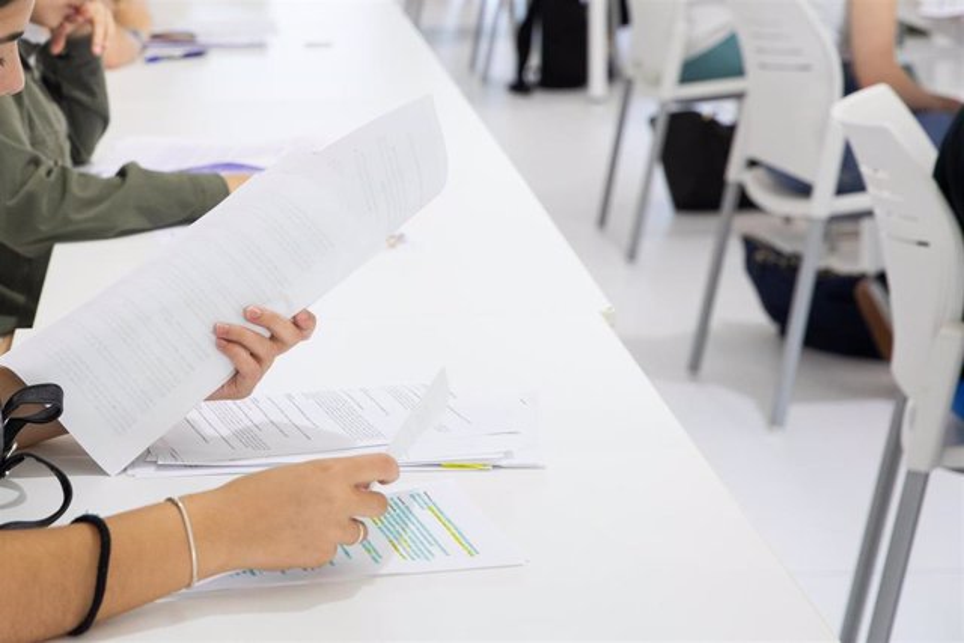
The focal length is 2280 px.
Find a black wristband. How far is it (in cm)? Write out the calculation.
Pixel: (100, 572)
Endpoints: (89, 628), (101, 518)
Span in the image = √((101 − 89)² + (628 − 518)²) = 111 px
Actual span ≈ 7.1 cm
Distance from the camera = focal length × actual span / span in the image = 2280 × 7.1 / 111 = 145.8 cm
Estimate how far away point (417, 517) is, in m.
1.606
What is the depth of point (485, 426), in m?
1.733
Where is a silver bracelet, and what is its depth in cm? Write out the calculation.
Pixel: (189, 536)
Endpoints: (178, 497), (196, 583)
Span in the image = √((196 − 178)² + (583 − 497)²) = 88 px
Actual span ≈ 5.8 cm
Distance from the camera = focal length × actual span / span in the image = 2280 × 5.8 / 88 = 150.3 cm
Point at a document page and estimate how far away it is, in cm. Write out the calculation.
Pixel: (402, 544)
Endpoints: (195, 589), (493, 526)
Span in the image = √((493 − 195)² + (589 − 526)²) = 305 px
Actual span ≈ 21.0 cm
Distance from the camera = focal length × actual span / span in the image = 2280 × 21.0 / 305 = 157.0 cm
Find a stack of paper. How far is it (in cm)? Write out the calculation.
Pixel: (348, 429)
Endpoints: (128, 469), (535, 420)
Span in the image = √((535 − 128)² + (469 − 420)²) = 410 px
Actual span ≈ 30.9 cm
Distance from the camera = focal length × actual span / span in the image = 2280 × 30.9 / 410 = 171.8 cm
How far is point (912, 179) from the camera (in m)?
2.103
